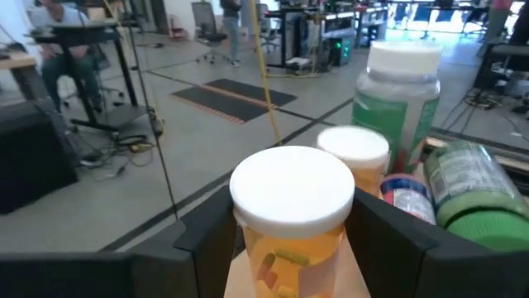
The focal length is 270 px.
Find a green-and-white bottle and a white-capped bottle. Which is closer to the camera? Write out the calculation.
Green-and-white bottle: at (395, 89), depth ≈ 19.4 cm
White-capped bottle: at (354, 152), depth ≈ 16.2 cm
Depths: 16.2 < 19.4
Closer: white-capped bottle
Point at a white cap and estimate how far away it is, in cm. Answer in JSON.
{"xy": [291, 217], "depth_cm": 8.5}
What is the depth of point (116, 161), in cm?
214.8
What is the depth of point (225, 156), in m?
2.190
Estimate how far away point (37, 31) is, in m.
2.121
